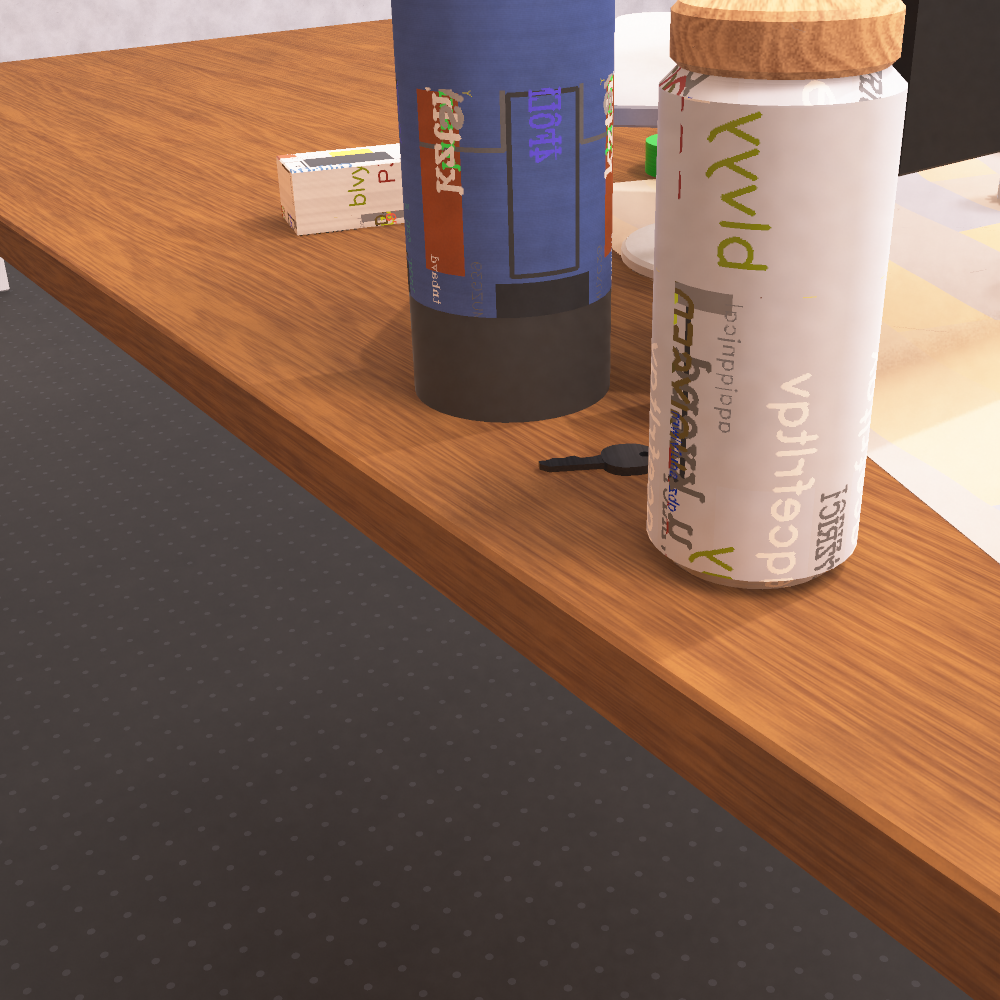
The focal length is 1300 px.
(1) So how far away from us is the point at (x=820, y=941) in this picture?
1: 351.3 centimeters
2: 104.6 centimeters
3: 191.7 centimeters
4: 57.1 centimeters
Solution: 2: 104.6 centimeters
(2) I need to know if the jar seen at (x=770, y=280) is closer than 15 centimeters to the camera.
1: No
2: Yes
Solution: 1: No
(3) which is nearer, the key seen at (x=607, y=461) or the point at (x=620, y=190)
1: the point at (x=620, y=190)
2: the key seen at (x=607, y=461)
Solution: 2: the key seen at (x=607, y=461)
(4) Which is nearest the camera out of the point at (x=461, y=394) and the point at (x=984, y=57)?
1: the point at (x=984, y=57)
2: the point at (x=461, y=394)
Solution: 1: the point at (x=984, y=57)
(5) Has the point at (x=115, y=12) got more than 500 centimeters of space between it and the camera?
1: Yes
2: No
Solution: 2: No
(6) What depth does the camera see the point at (x=904, y=147) at?
1: 25.8 centimeters
2: 38.6 centimeters
3: 57.7 centimeters
4: 17.3 centimeters
Solution: 2: 38.6 centimeters
(7) From the camera, how far is the point at (x=478, y=72)?
1: 29.8 centimeters
2: 41.8 centimeters
Solution: 2: 41.8 centimeters
